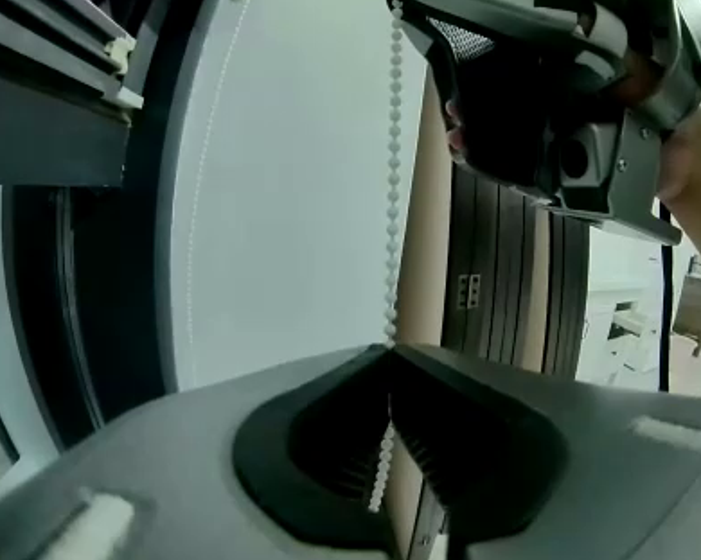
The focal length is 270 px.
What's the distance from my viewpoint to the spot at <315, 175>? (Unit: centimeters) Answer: The depth is 24.8 cm.
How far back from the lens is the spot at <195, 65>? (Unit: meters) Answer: Close to 0.199 m.
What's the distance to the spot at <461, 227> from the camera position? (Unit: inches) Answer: About 13.0 in from the camera.
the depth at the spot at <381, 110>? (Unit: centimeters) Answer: The spot at <381, 110> sits about 23.2 cm away.
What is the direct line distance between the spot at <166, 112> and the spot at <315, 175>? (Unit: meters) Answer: Looks like 0.155 m.
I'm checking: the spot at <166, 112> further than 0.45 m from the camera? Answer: No.
